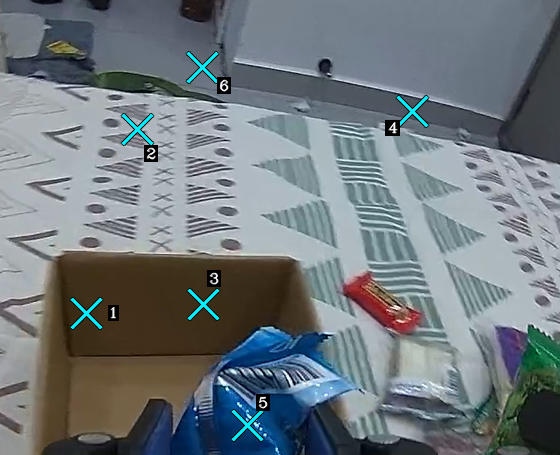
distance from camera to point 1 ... 0.367m
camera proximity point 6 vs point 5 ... point 5
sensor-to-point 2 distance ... 0.630m
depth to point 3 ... 0.381m
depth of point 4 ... 1.808m
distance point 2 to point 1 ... 0.310m
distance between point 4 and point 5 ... 1.778m
